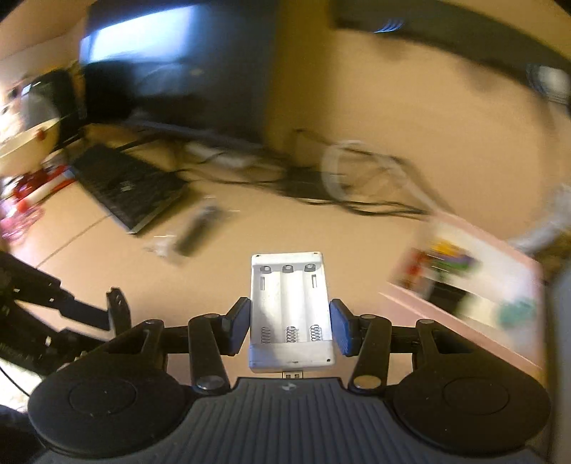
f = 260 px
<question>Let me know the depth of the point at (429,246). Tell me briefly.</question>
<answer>About 13.7 inches from the camera.</answer>
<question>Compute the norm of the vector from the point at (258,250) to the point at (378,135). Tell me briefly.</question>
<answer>The distance is about 10.5 inches.</answer>
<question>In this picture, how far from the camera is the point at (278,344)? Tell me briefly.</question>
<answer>Roughly 4.5 inches.</answer>
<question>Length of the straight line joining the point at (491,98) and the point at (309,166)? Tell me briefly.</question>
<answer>About 13.5 inches, straight-line.</answer>
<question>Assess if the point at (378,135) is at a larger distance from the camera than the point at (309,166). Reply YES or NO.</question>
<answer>NO.</answer>
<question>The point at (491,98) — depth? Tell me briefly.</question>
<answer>Its depth is about 10.1 inches.</answer>
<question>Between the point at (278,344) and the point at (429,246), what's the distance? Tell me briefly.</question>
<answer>Around 12.4 inches, point to point.</answer>
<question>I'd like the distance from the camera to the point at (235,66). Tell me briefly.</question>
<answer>The camera is 12.4 inches from the point at (235,66).</answer>
